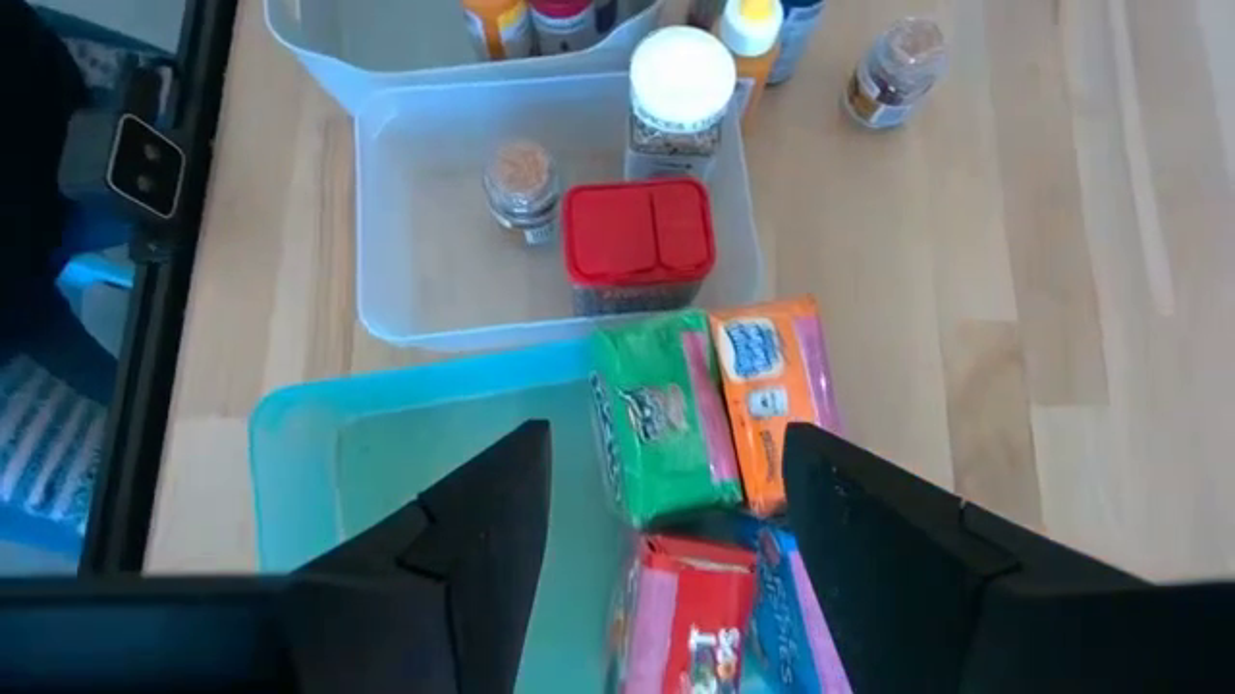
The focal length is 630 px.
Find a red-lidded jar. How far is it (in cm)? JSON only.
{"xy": [637, 240], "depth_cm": 27.2}
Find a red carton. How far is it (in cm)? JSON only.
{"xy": [695, 608], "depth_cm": 20.3}
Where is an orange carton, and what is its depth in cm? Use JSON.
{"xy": [770, 394], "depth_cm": 21.5}
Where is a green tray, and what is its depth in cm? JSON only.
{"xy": [388, 463], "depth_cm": 33.0}
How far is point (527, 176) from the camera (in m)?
0.301
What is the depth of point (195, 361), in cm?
34.1
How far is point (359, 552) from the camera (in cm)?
6.2
